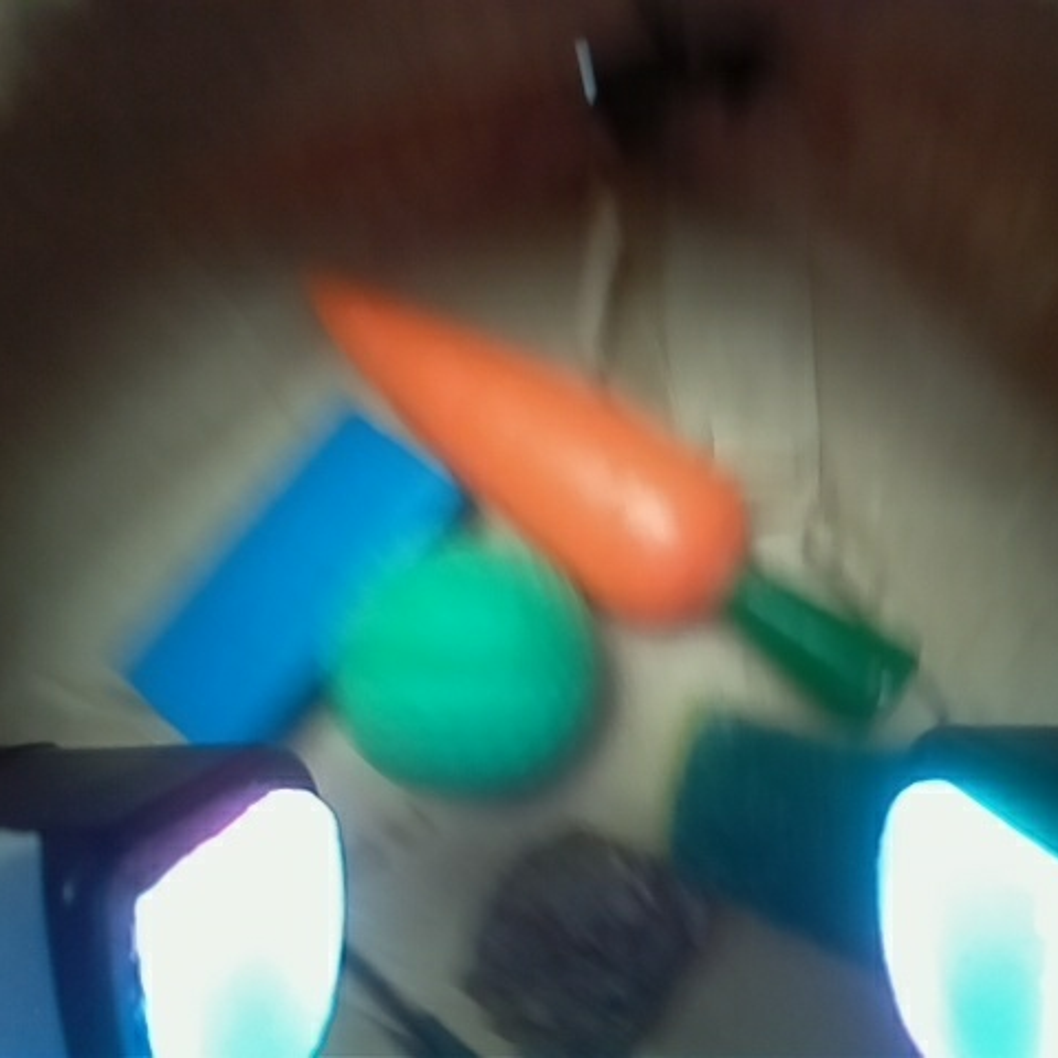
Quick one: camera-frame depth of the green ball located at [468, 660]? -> The camera is 10.6 centimeters from the green ball located at [468, 660].
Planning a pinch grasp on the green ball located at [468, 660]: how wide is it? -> Maybe 4.0 centimeters.
